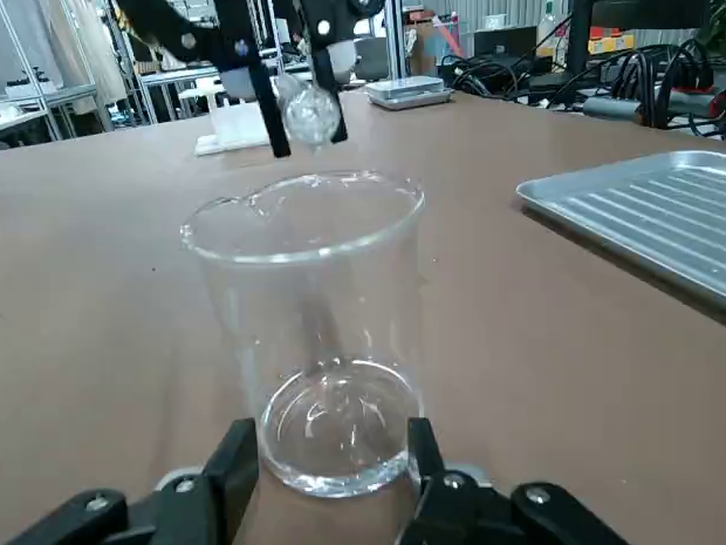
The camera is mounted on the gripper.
is the spot at pixel (555, 136) nearer to camera compared to the spot at pixel (35, 404)
No.
Less than 0.43 m from the camera: is that where the spot at pixel (141, 138) is?
No.
From the camera's point of view, which is nearer: the spot at pixel (388, 319) or the spot at pixel (520, 34)?
The spot at pixel (388, 319).
Say how far the spot at pixel (388, 319) is from the spot at pixel (206, 305). (in m)
0.162 m.
How far does the camera sit from the spot at pixel (118, 421)? (in m)
0.211 m.
What's the z-distance of the spot at pixel (206, 305) from the camera? (in m)
0.300 m.
